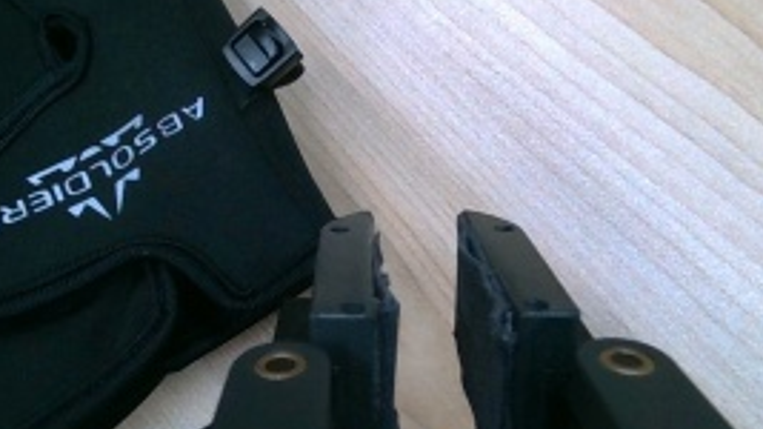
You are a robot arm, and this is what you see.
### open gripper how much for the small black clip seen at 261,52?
about 0.012 meters

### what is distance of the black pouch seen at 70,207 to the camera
about 0.113 meters

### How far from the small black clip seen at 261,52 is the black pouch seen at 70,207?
about 0.047 meters

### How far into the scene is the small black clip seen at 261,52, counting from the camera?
about 0.125 meters

